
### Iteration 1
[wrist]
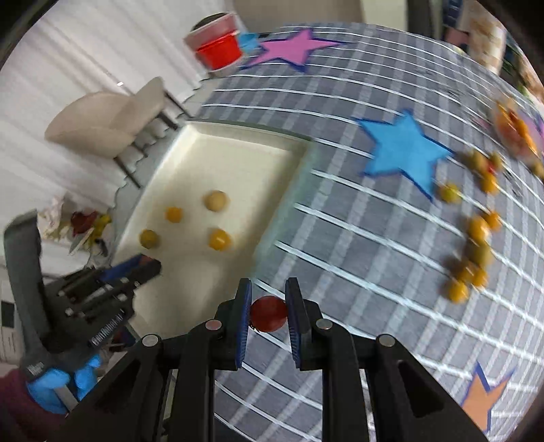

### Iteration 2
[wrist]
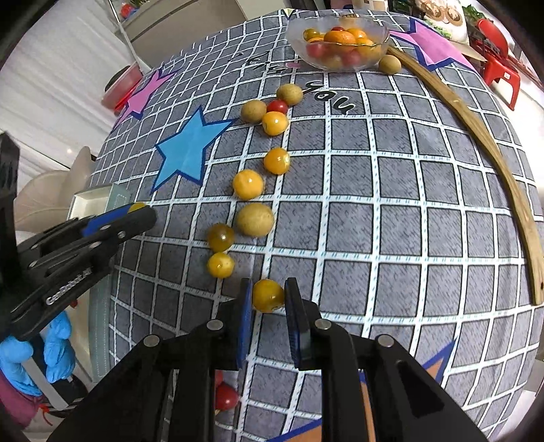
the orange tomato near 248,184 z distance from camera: 15.9 centimetres.
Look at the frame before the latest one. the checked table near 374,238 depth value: 17.6 centimetres.
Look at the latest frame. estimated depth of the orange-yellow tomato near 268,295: 11.1 centimetres.
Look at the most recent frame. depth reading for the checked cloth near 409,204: 13.2 centimetres.
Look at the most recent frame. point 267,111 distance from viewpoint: 18.6 centimetres.
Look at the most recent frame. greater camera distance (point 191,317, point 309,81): Point 309,81.
